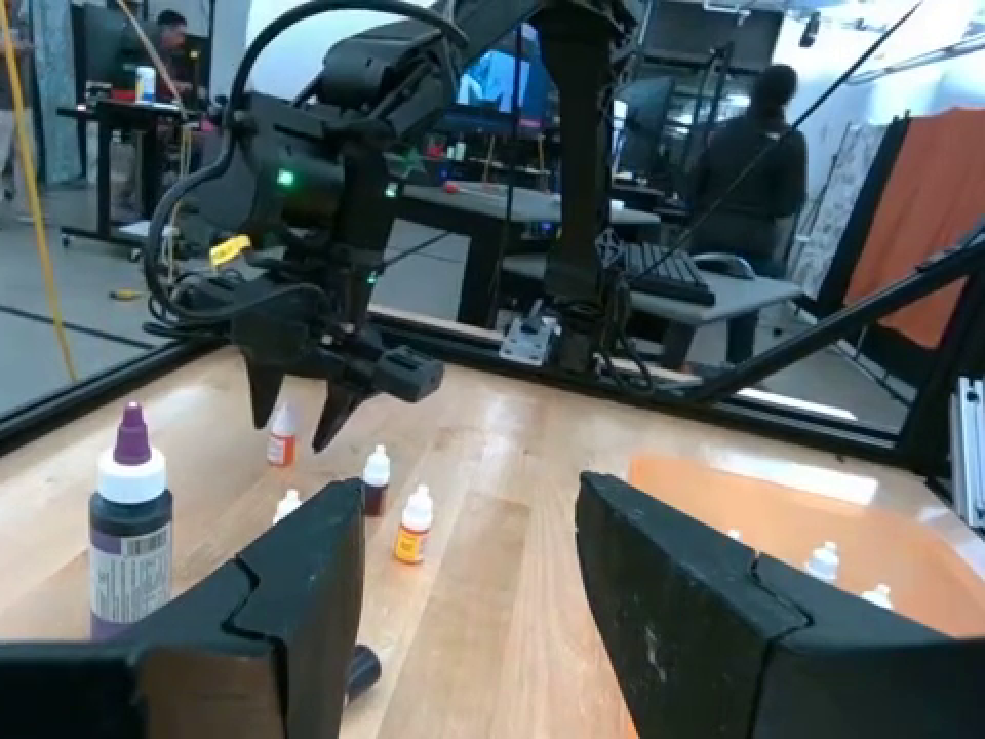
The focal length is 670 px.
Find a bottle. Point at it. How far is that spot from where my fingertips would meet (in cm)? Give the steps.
Where the fingertips would meet: pixel (465, 493), depth ≈ 11.0 cm
Bottle: pixel (132, 510), depth ≈ 27.7 cm
Forward = object depth - fingertip depth = 27.7 - 11.0 = 16.7 cm
Right of the fingertips ≈ -12.4 cm
Down from the fingertips ≈ 3.7 cm
Straight-line distance = √(forward² + right² + down²) = √(16.7² + (-12.4)² + 3.7²) = 21.1 cm
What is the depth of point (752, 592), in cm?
6.6
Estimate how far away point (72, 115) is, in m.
4.013
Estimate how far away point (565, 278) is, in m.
0.713
